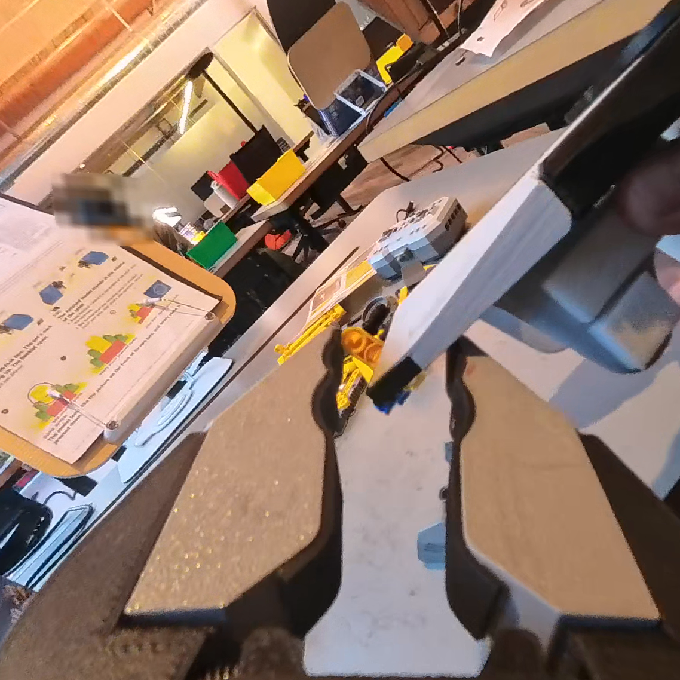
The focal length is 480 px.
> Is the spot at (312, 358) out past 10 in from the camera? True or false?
False
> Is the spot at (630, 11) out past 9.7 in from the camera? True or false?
True
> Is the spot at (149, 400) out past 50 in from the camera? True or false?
False
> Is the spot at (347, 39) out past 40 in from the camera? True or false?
True
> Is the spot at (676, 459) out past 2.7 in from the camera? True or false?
True
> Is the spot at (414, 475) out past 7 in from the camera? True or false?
True
